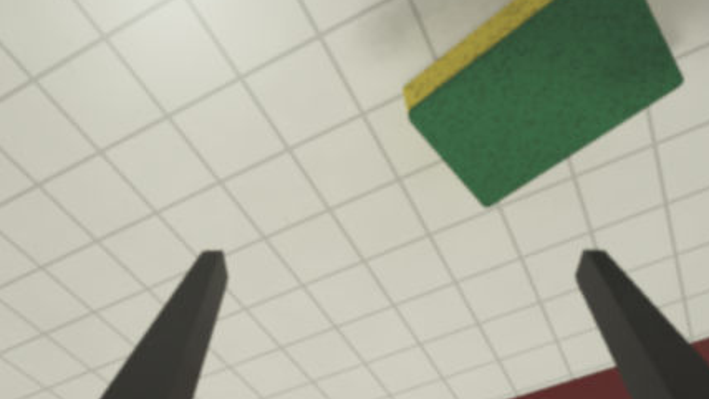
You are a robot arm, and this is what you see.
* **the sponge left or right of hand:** right
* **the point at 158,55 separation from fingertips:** 0.142 m
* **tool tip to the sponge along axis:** 0.081 m
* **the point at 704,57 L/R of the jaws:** right
